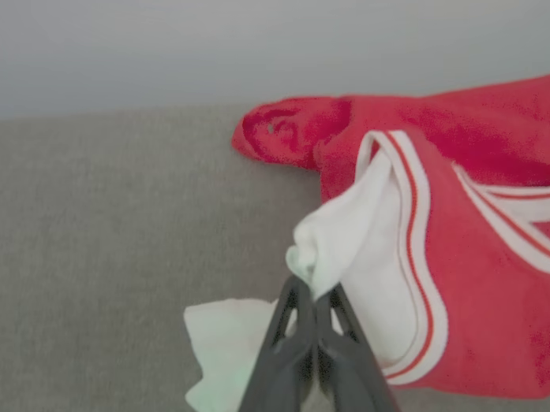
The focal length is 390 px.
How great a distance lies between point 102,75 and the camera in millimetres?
414

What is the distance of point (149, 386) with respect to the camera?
0.720ft

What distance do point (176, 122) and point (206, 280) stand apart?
13.7 cm

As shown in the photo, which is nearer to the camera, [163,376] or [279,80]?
[163,376]

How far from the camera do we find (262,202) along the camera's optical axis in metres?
0.276

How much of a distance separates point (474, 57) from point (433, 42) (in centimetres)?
5.3

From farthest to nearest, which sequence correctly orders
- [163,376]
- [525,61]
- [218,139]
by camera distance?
1. [525,61]
2. [218,139]
3. [163,376]

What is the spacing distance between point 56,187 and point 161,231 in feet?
0.291

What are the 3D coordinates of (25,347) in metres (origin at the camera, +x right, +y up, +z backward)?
(-0.145, -0.083, -0.235)

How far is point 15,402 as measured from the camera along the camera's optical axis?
22.0 cm

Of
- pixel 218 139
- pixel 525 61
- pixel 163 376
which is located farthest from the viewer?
pixel 525 61

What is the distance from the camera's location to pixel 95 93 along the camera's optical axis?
1.422ft

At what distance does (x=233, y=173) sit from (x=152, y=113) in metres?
0.091

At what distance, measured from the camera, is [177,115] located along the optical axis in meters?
0.322

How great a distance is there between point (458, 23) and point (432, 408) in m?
0.342

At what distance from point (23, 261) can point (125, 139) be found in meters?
0.110

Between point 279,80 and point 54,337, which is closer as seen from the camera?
point 54,337

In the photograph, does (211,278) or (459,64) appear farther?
(459,64)

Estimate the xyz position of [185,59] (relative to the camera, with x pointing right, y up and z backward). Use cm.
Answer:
(-8.7, 14.4, -39.9)

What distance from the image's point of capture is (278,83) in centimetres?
42.1

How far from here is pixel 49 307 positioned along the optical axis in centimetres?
24.6

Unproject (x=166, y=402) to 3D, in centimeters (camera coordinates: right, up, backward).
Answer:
(-6.0, -10.9, -21.4)

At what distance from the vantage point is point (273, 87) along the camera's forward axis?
427mm
